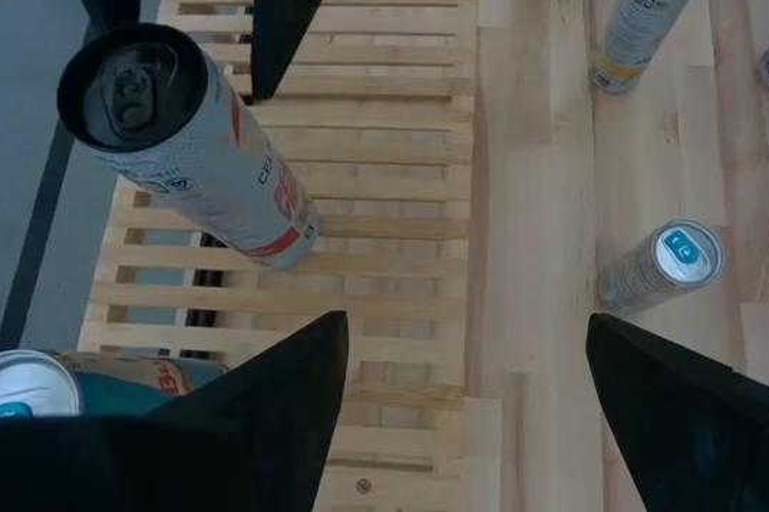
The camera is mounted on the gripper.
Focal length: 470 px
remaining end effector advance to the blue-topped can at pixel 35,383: 3.9 cm
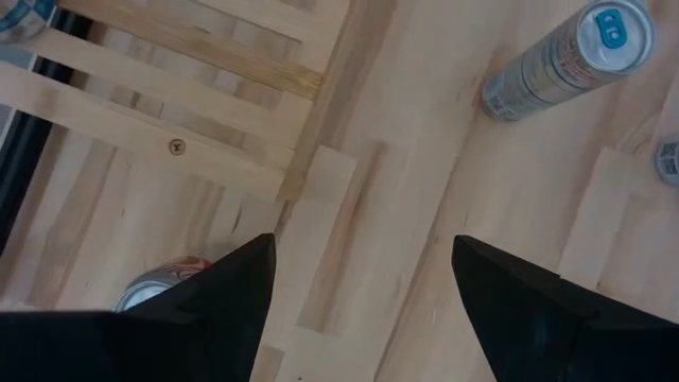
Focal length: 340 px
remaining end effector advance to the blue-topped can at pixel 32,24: 8.4 cm
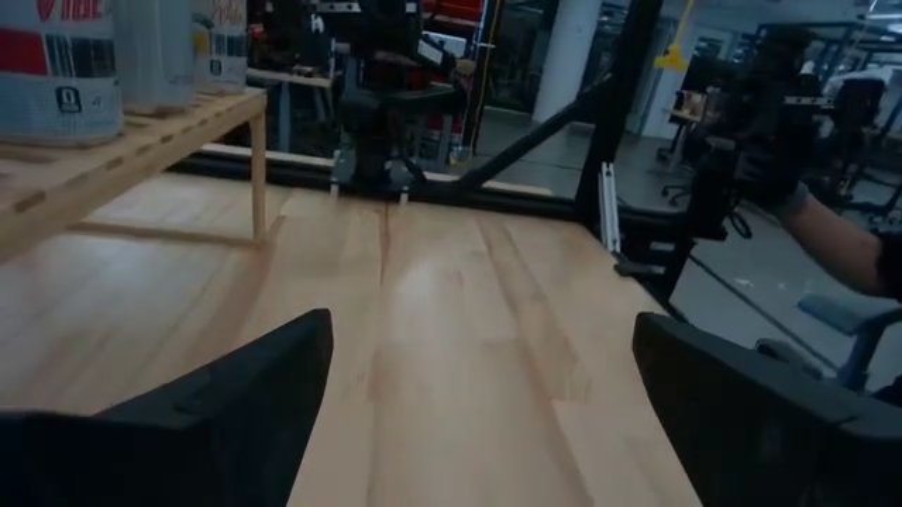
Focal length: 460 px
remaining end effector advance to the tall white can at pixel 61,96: 11.0 cm
